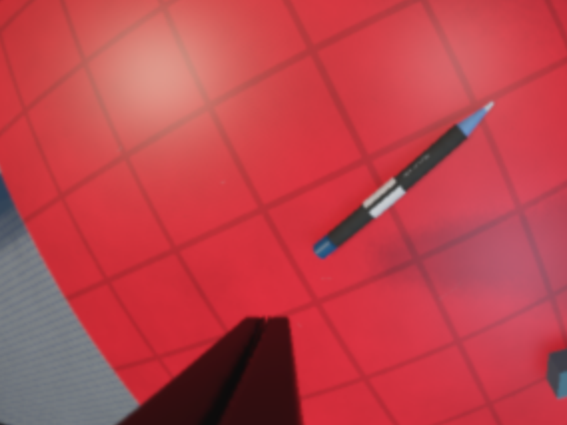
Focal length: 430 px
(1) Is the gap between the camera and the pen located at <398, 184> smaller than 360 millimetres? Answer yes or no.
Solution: Yes.
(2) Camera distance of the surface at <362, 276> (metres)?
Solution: 0.20 metres.
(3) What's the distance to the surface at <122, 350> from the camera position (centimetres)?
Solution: 24 centimetres.
